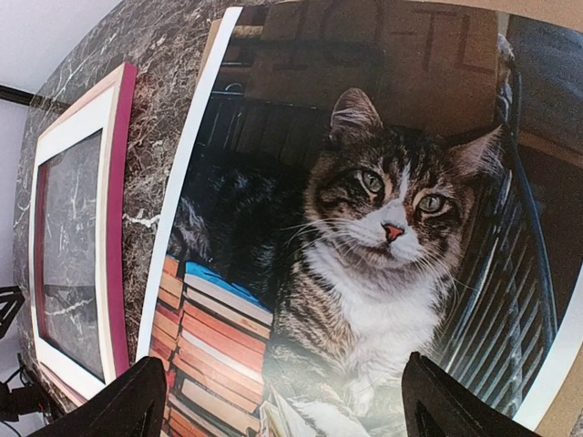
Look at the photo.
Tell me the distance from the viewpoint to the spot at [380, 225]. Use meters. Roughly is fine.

0.16 meters.

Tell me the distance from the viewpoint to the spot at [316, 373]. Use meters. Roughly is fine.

0.17 meters.

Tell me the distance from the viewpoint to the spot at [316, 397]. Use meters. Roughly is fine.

0.17 meters.

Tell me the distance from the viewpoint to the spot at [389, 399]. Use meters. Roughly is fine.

0.15 meters.

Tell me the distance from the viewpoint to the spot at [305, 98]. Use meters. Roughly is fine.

0.19 meters.

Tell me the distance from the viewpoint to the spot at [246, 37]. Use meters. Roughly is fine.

0.22 meters.

